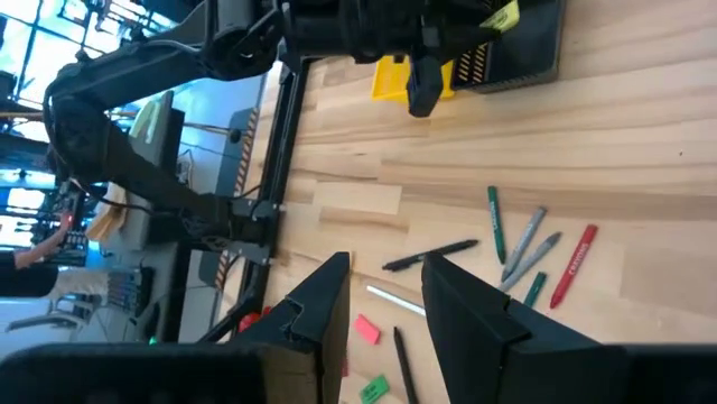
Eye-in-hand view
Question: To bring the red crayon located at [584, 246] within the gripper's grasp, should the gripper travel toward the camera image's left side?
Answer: no

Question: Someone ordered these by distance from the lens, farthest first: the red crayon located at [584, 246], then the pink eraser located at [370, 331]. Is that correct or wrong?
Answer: wrong

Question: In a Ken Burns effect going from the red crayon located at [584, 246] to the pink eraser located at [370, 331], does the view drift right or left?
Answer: left

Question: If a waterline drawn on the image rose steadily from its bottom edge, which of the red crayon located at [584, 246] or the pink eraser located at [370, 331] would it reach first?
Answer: the pink eraser

